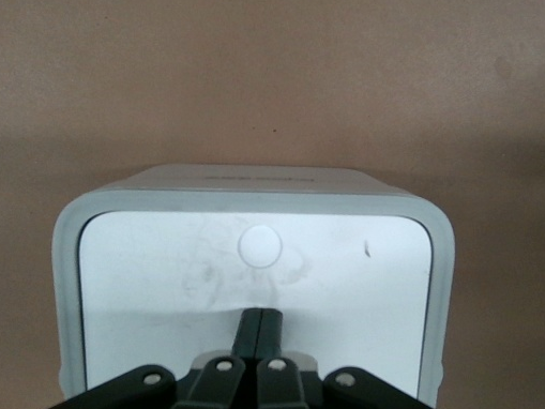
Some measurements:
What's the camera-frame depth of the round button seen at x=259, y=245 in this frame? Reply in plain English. The distance from the camera to the round button seen at x=259, y=245 comes out to 15.6 cm.
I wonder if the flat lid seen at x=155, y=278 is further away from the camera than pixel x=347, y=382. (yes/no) yes
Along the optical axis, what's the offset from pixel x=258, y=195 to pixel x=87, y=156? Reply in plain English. The depth of pixel x=87, y=156 exceeds that of pixel x=258, y=195 by 11.5 cm.
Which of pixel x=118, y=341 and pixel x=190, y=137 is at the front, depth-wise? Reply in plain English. From the camera's viewpoint, the closer of pixel x=118, y=341 and pixel x=190, y=137 is pixel x=118, y=341.
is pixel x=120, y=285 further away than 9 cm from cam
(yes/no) yes
